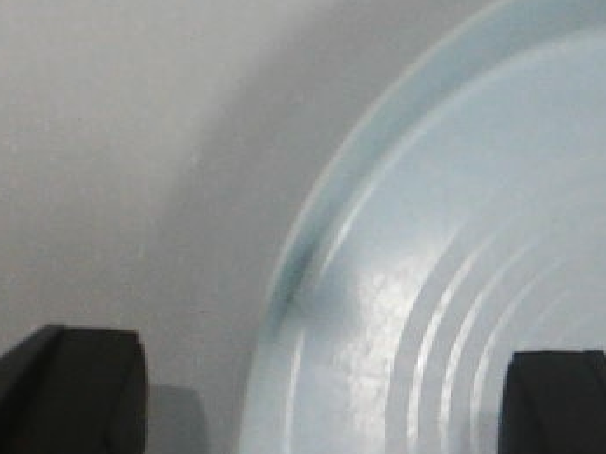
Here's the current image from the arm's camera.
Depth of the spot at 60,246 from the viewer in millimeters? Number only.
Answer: 149
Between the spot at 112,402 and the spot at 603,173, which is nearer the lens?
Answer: spot at 112,402
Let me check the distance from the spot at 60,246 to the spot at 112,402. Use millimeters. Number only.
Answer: 59
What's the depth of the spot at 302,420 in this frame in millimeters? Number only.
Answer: 162
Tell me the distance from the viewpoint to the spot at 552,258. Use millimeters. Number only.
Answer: 176
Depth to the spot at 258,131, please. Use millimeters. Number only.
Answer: 157
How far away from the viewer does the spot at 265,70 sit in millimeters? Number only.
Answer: 156
